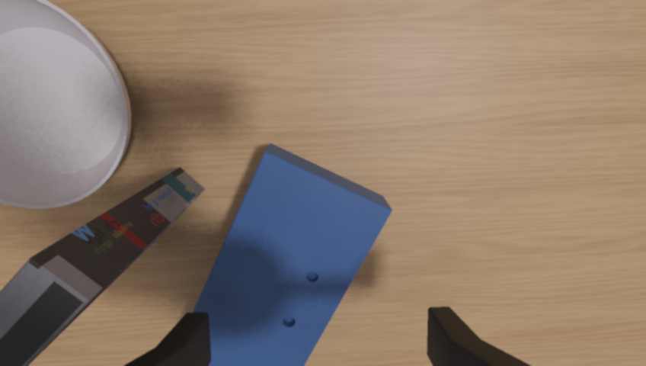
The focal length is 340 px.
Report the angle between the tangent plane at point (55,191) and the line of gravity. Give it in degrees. 31°
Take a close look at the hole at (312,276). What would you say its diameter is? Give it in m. 0.006 metres
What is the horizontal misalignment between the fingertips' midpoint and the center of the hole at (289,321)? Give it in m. 0.028 metres
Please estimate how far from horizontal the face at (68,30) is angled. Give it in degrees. 50°
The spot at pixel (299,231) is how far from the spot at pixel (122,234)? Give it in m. 0.082 metres
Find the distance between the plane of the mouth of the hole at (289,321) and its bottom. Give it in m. 0.005 metres
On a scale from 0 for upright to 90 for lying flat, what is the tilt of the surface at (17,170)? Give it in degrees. 40°
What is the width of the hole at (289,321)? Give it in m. 0.007 metres
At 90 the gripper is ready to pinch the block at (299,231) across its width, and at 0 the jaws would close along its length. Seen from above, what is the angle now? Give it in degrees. 63°
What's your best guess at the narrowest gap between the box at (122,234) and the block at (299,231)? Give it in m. 0.022 metres
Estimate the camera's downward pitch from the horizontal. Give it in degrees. 74°
